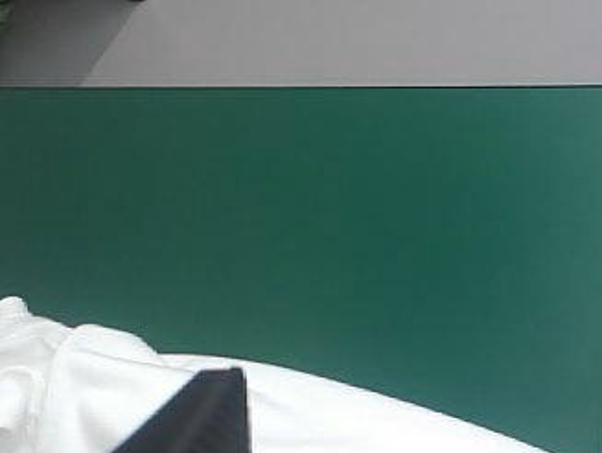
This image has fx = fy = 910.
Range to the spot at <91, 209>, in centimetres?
73.9 cm.

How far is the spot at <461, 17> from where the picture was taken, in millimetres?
1979 mm.

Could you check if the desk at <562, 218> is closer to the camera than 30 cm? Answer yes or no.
No.

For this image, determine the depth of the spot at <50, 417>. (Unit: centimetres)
55.9 cm.

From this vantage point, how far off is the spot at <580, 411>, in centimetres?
47.2 cm.

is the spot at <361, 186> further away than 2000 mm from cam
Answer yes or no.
No.

